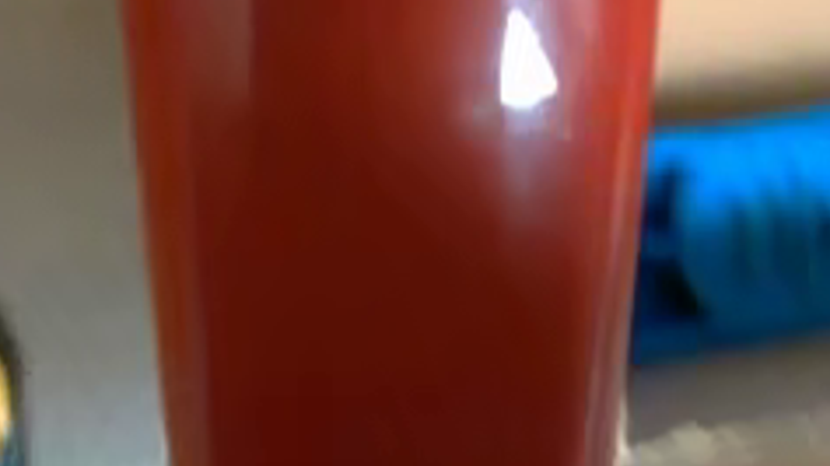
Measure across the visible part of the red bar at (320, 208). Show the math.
Actual span ≈ 2.4 cm
Edge pixels: (148, 208), (635, 208)
Apparent span = 635 - 148 = 487 px
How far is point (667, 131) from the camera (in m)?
0.27
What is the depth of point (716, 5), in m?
0.30
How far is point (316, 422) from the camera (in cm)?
5.7
